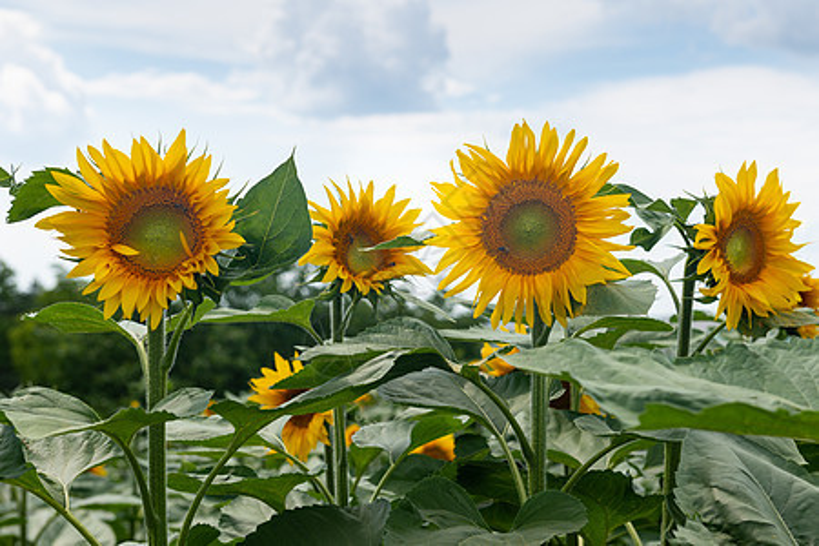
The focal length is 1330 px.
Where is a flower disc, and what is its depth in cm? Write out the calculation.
Pixel: (142, 224)
Endpoints: (39, 222), (233, 226)
Span in pixels = √((233 − 39)² + (226 − 222)²) = 194 px
True span ≈ 21.8 cm
Depth = focal length × true span / span in pixels = 1330 × 21.8 / 194 = 149.5 cm
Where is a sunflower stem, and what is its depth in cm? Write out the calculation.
Pixel: (339, 412)
Endpoints: (337, 293), (341, 505)
Span in pixels = √((341 − 337)² + (505 − 293)²) = 212 px
True span ≈ 26.9 cm
Depth = focal length × true span / span in pixels = 1330 × 26.9 / 212 = 168.8 cm
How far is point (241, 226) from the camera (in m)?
1.519
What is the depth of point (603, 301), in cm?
155.7
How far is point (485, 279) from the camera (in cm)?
158.1
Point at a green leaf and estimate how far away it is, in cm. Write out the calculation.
Pixel: (242, 486)
Endpoints: (168, 483), (308, 479)
Span in pixels = √((308 − 168)² + (483 − 479)²) = 140 px
True span ≈ 17.0 cm
Depth = focal length × true span / span in pixels = 1330 × 17.0 / 140 = 161.5 cm
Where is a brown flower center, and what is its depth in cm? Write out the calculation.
Pixel: (530, 228)
Endpoints: (521, 273), (537, 181)
Span in pixels = √((537 − 521)² + (273 − 181)²) = 93 px
True span ≈ 11.1 cm
Depth = focal length × true span / span in pixels = 1330 × 11.1 / 93 = 158.7 cm
